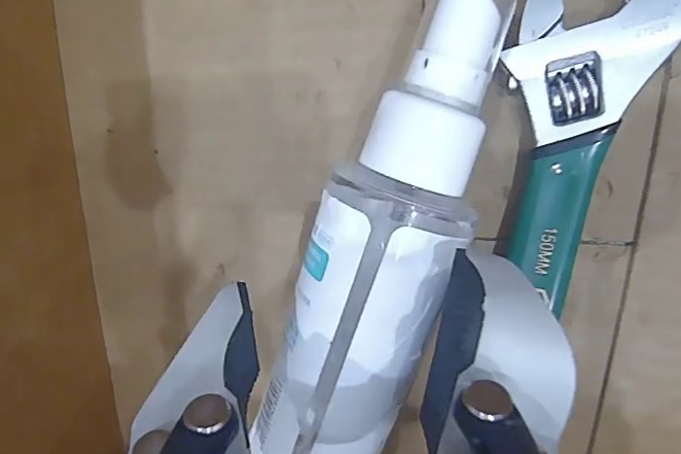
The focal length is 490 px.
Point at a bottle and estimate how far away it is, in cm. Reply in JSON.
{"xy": [393, 220], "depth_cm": 9.9}
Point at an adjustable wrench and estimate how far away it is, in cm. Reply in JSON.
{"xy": [580, 76], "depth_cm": 12.0}
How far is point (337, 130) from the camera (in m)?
0.140
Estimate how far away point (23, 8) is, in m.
0.140
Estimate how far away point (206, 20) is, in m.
0.139
